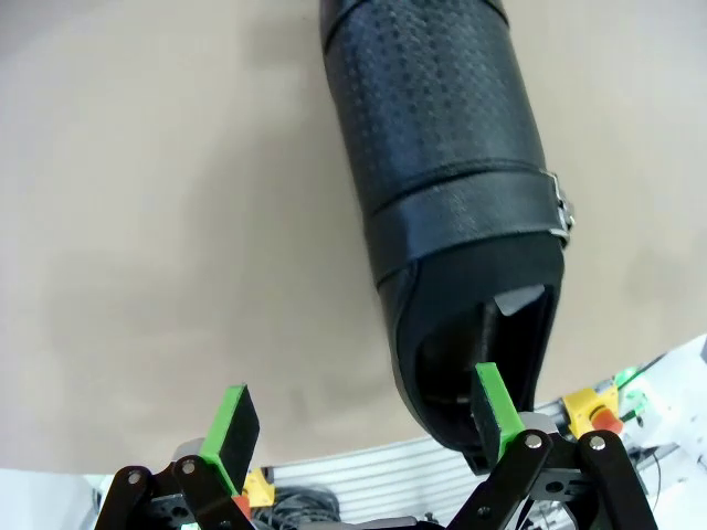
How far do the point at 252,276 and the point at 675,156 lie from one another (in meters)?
0.304

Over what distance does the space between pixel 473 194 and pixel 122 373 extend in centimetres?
24.8

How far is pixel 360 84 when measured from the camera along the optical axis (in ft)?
0.466

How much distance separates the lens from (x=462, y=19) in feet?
0.421

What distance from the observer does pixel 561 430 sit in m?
0.537

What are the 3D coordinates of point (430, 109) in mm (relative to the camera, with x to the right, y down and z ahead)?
(27, -57, 131)

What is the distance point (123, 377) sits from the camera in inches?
9.46

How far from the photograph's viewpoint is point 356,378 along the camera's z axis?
262 mm

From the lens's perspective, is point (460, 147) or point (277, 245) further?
point (277, 245)

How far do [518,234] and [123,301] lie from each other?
21.7 cm

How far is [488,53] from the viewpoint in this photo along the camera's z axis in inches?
5.18

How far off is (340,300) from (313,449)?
137 millimetres

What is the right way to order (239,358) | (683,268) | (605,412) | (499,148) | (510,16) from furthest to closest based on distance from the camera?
1. (605,412)
2. (683,268)
3. (239,358)
4. (510,16)
5. (499,148)

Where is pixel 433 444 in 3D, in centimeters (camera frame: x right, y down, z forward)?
(11.1, 24.1, 51.9)

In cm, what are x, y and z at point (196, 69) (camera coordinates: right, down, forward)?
(-7.6, -9.8, 16.6)

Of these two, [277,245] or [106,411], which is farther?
[106,411]

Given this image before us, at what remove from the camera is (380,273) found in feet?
0.489

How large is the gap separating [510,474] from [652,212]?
0.836 ft

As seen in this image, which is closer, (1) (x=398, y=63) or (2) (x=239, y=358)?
(1) (x=398, y=63)

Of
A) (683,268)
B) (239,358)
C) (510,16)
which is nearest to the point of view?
(510,16)

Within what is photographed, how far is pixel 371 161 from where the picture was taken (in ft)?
0.478

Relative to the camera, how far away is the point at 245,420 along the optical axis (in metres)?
0.125

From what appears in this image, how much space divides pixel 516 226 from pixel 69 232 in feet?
0.751
